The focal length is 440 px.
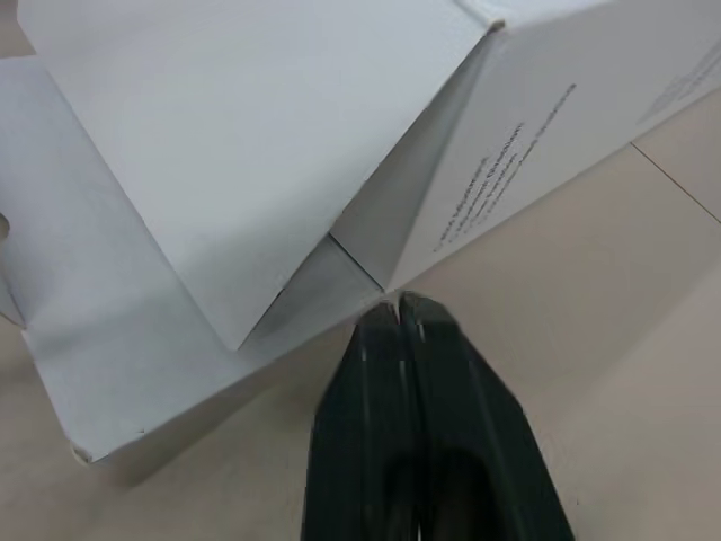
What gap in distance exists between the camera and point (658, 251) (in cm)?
17.4

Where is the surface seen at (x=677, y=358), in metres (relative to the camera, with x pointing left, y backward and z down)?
(-0.108, -0.150, 0.028)

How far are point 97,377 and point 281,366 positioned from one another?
0.047m

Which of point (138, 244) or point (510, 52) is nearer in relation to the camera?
point (510, 52)

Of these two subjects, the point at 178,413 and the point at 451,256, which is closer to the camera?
the point at 178,413

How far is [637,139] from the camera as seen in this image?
0.209 m

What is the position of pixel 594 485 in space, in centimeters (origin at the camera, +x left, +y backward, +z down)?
(-6.6, -12.5, 6.0)

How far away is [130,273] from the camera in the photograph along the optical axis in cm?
12.6

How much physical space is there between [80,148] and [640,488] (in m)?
0.205

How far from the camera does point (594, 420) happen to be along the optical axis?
0.440ft

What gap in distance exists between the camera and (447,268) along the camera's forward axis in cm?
15.0

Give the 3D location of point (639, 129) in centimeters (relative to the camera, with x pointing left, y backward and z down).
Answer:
(-12.4, -19.5, -6.6)

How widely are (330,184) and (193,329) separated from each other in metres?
0.064

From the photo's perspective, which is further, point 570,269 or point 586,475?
point 570,269

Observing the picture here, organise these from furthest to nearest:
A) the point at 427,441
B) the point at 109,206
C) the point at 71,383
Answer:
the point at 109,206 → the point at 71,383 → the point at 427,441

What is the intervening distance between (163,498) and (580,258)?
155 millimetres

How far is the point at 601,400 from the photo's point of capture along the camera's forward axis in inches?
5.43

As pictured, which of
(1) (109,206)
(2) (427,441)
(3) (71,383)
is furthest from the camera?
(1) (109,206)

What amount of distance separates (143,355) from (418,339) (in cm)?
8.1

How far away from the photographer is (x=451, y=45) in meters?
0.070

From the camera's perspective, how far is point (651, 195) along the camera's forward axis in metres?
0.192

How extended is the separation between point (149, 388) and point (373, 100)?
0.091 m

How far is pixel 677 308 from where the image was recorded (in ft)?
0.529
